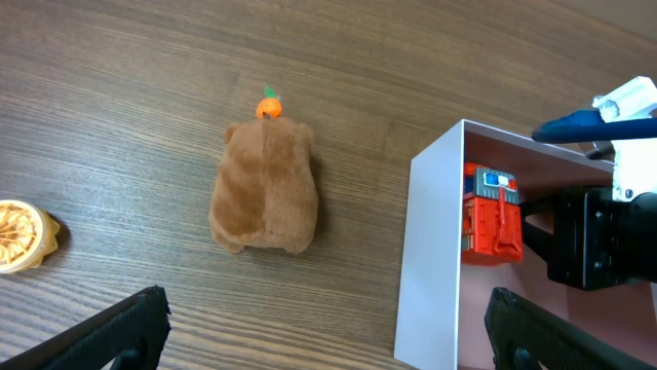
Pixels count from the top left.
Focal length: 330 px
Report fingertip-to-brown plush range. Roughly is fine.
Around 0.13m, I'd say.
